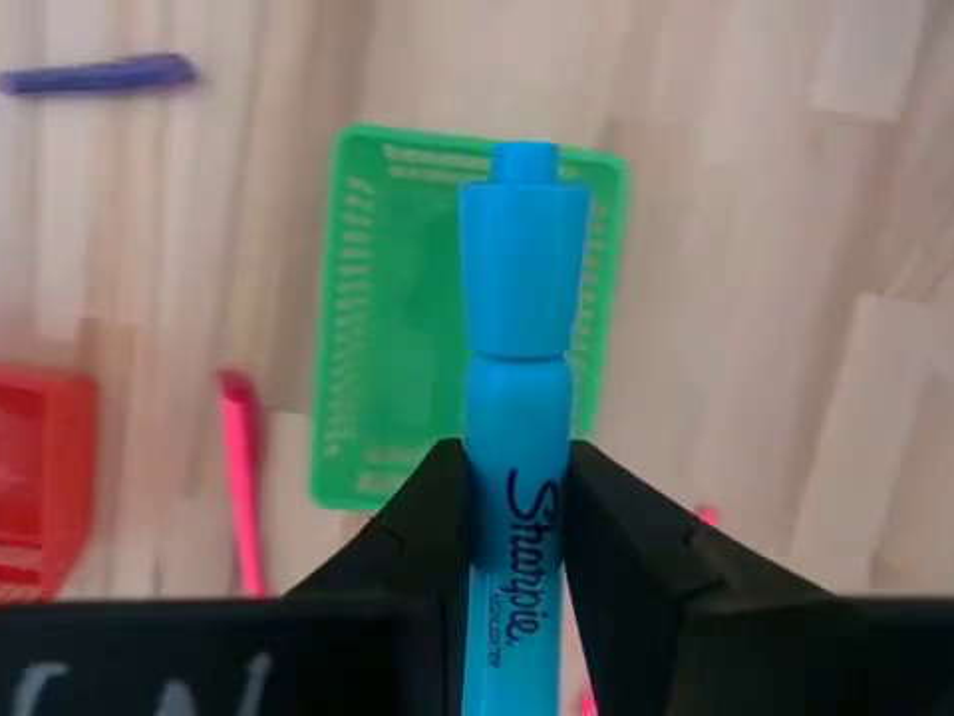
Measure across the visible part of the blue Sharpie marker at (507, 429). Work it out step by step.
True size ≈ 1.5 cm
Endpoints: (466, 429), (569, 429)
Size in pixels = 569 - 466 = 103 px
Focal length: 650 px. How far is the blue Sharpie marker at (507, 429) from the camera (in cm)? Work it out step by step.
Distance = focal length × true size / size in pixels = 650 × 1.5 / 103 = 9.5 cm
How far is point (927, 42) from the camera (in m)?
0.293
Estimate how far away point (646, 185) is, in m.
0.302
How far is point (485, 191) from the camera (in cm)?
8.5
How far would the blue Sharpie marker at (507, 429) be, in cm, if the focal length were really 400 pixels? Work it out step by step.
Distance = focal length × true size / size in pixels = 400 × 1.5 / 103 = 5.8 cm
